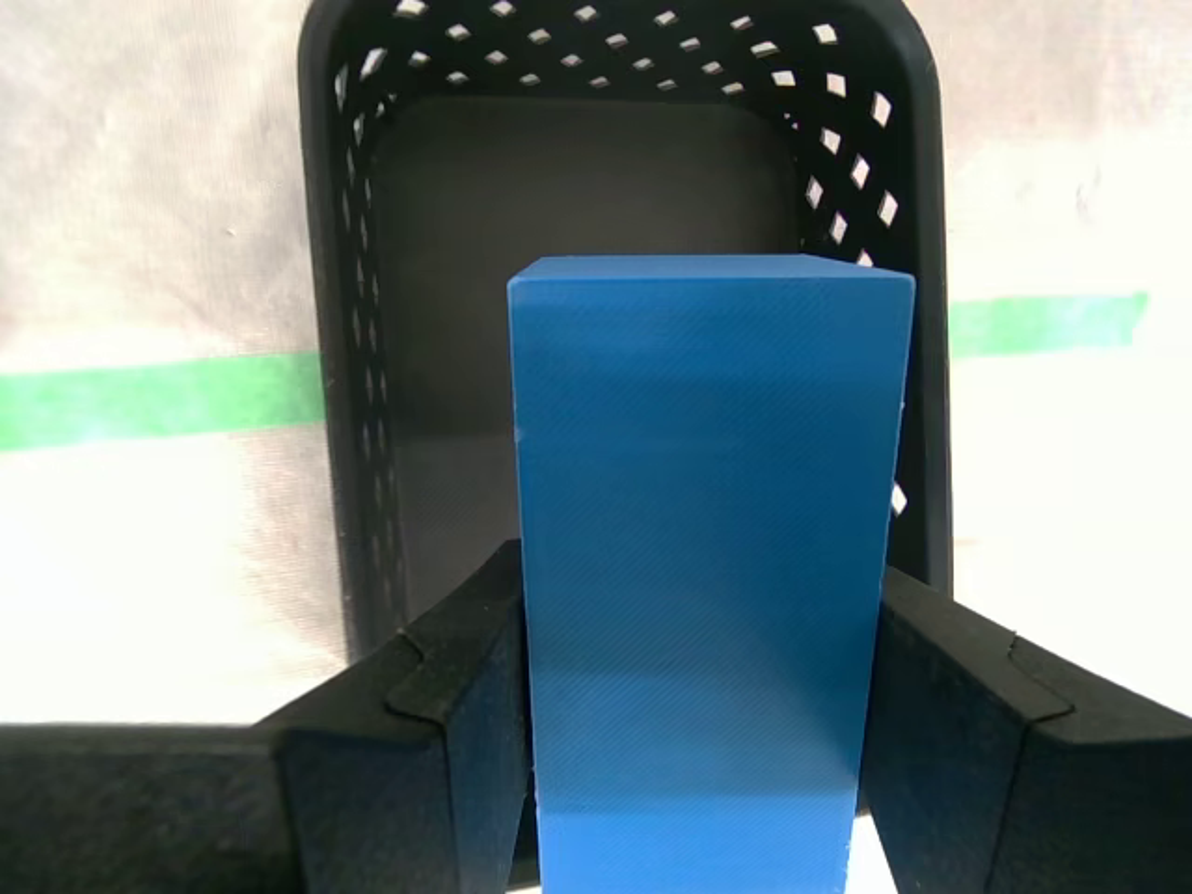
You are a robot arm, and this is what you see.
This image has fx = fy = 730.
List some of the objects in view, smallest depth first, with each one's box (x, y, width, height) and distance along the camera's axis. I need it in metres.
1. green tape: [0, 354, 326, 97], 0.189 m
2. black plastic basket: [300, 0, 650, 657], 0.193 m
3. green tape: [950, 292, 199, 67], 0.242 m

